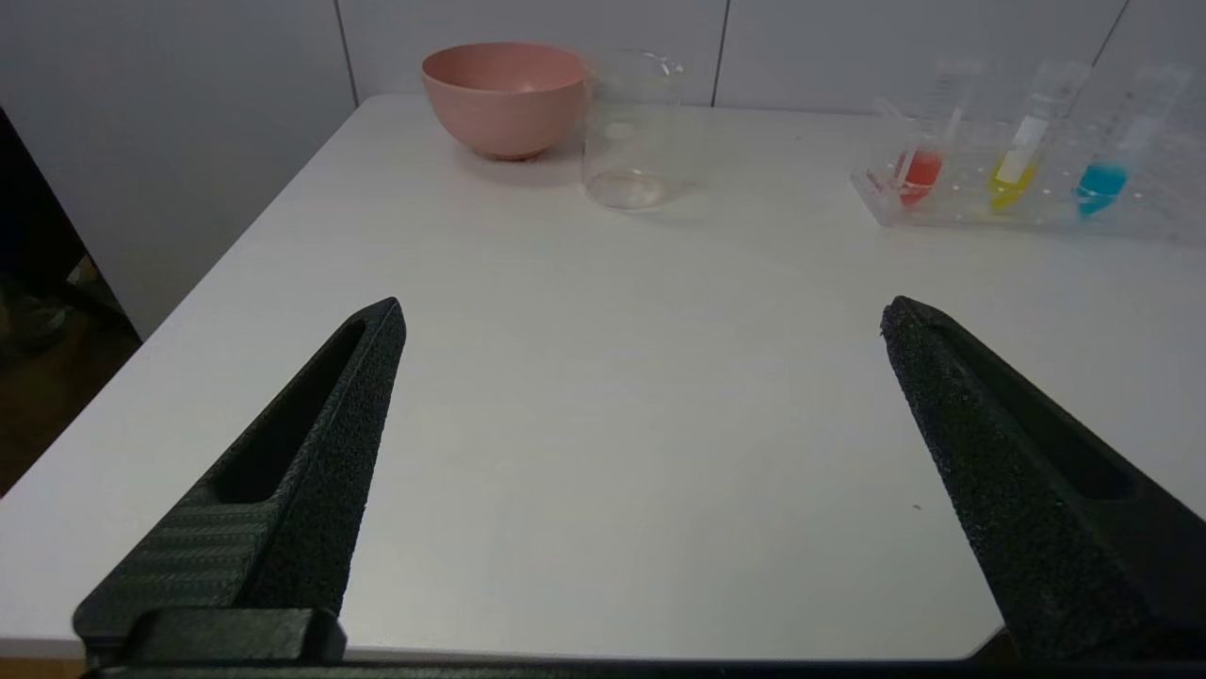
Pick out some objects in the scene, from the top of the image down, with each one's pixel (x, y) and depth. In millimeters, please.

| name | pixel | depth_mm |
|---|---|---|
| pink bowl | [505, 101] | 482 |
| clear plastic test tube | [1141, 112] | 447 |
| clear glass beaker | [630, 155] | 497 |
| clear plastic test tube | [920, 164] | 482 |
| clear plastic test tube | [1017, 166] | 464 |
| clear test tube rack | [1164, 198] | 516 |

